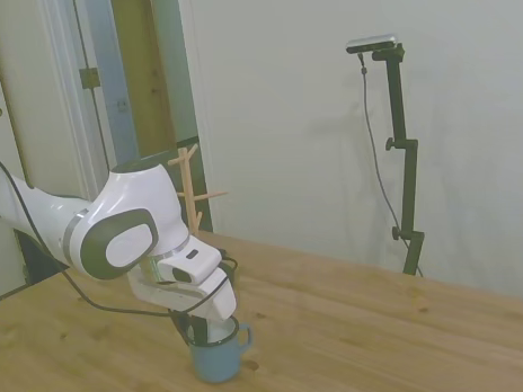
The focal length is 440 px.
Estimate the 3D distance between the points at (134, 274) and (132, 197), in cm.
19.5
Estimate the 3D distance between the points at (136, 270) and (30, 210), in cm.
20.1
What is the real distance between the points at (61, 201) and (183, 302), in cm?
24.0
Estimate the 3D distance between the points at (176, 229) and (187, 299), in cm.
11.7
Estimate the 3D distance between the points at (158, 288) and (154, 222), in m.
0.16
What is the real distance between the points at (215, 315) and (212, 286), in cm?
5.4
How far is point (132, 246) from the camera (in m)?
0.58
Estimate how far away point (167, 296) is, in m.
0.71
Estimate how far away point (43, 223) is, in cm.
62.3
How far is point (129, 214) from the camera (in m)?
0.58
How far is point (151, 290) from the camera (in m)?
0.73
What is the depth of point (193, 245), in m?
0.67
